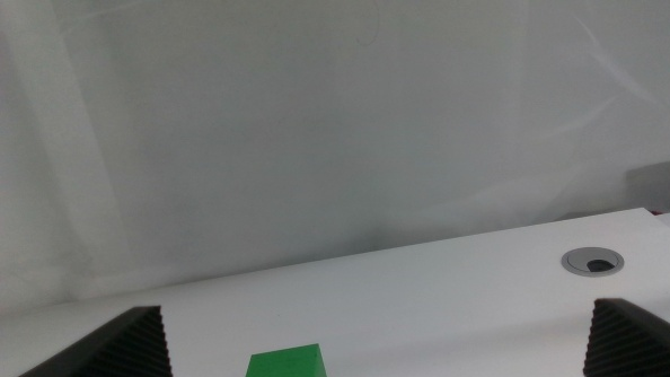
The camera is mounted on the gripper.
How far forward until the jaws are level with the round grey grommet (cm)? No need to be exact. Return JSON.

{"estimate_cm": 36}

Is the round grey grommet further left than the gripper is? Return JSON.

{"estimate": false}

